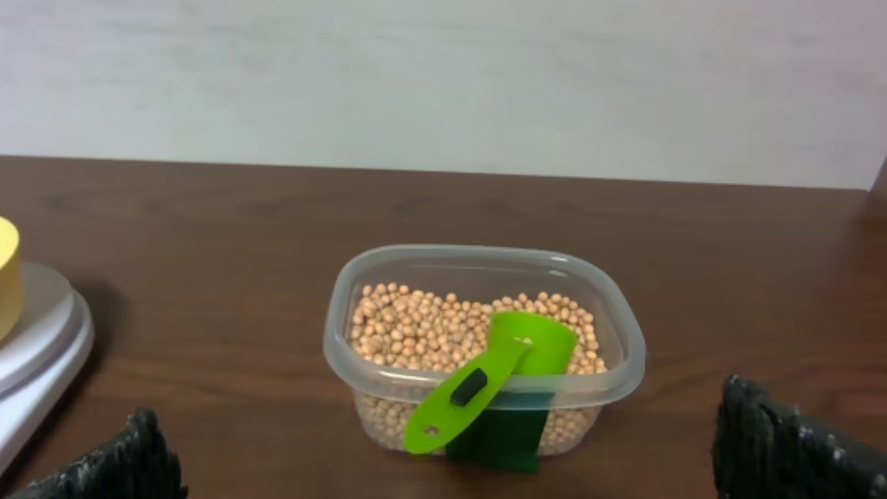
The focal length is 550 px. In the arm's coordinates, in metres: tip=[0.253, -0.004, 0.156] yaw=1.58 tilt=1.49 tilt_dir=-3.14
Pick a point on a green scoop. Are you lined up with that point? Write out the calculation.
Green scoop: at (479, 385)
Going straight down, the gripper lands: below the image
Offset right in the image: about 0.028 m
Offset up in the image: about 0.106 m
Image right, in the arm's axes = (cos(yaw), sin(yaw)) = (cos(1.58), sin(1.58)) = (-0.009, 1.000)
Image up, in the arm's axes = (-sin(yaw), cos(yaw)) = (-1.000, -0.009)
Move = offset right * image right + offset up * image up = 0.028 * (-0.009, 1.000) + 0.106 * (-1.000, -0.009) = (-0.106, 0.027) m
Goal = tip + move = (0.253, -0.004) + (-0.106, 0.027) = (0.147, 0.023) m
Distance to move = sqrt((-0.106)^2 + 0.027^2) = 0.109 m
Lined up (within 0.02 m)? 0.109 >= 0.02, so no
